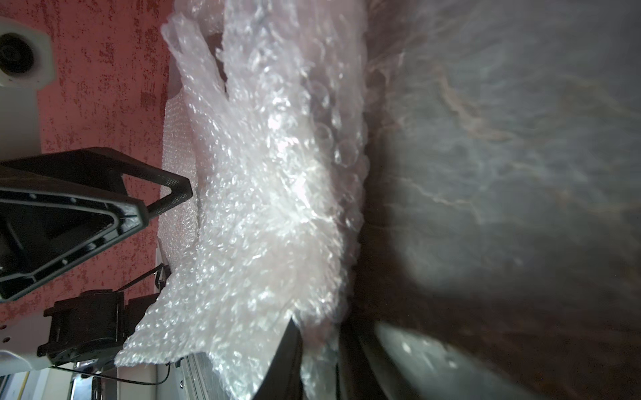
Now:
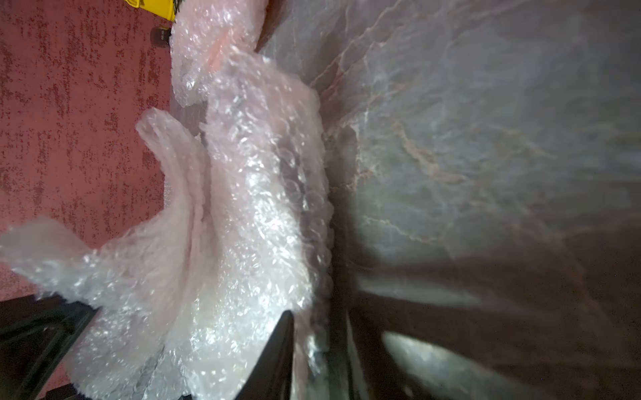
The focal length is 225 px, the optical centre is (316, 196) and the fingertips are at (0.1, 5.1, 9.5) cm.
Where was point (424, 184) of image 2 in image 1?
[460, 141]
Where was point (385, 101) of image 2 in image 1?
[427, 40]
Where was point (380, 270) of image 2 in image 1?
[393, 231]
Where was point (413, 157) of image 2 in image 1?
[452, 110]
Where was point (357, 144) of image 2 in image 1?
[385, 92]
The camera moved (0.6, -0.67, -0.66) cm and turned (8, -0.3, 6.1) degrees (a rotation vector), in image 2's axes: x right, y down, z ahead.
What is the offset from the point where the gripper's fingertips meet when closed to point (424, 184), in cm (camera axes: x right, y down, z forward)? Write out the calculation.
In image 1: (460, 141)
Lens distortion: small
Corrected for the turn = (460, 141) rotated by (-8, 0.3, -6.1) degrees = (453, 159)
Disparity in x = 453 − 424 = 29 px
Pixels from centre = 453 − 316 = 137 px
Depth = (focal length × move right − pixels from centre × move ahead) / disparity = (225 × 0.6 − 137 × (-0.66)) / 29 = (135 − (-90.42)) / 29 = 225.42 / 29 = 7.8 cm
Right of the camera = (x − centre x) × depth / focal length = (424 − 316) × 7.8 / 225 = 3.7 cm
Down from the camera = (y − centre y) × depth / focal length = (184 − 196) × 7.8 / 225 = -0.4 cm
From the fingertips = (right, down, depth) − fingertips = (3.7, -0.4, 7.8) − (0.1, 5.1, 9.5) = (3.6, -5.5, -1.7) cm
Between the fingers? no
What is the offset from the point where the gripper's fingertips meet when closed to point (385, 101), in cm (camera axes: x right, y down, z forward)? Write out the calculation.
In image 1: (427, 40)
Lens distortion: small
Corrected for the turn = (427, 40) rotated by (-8, 0.3, -6.1) degrees = (405, 73)
Disparity in y = 73 − 101 = -28 px
Pixels from centre = 73 − 196 = -123 px
Depth = (focal length × move down − pixels from centre × move ahead) / disparity = (225 × (-0.67) − (-123) × (-0.66)) / (-28) = (-150.75 − 81.18) / (-28) = -231.93 / (-28) = 8.3 cm
Right of the camera ≈ 2.5 cm
Down from the camera ≈ -3.3 cm
From the fingertips = (right, down, depth) − fingertips = (2.5, -3.3, 8.3) − (0.1, 5.1, 9.5) = (2.4, -8.4, -1.2) cm
Between the fingers? no
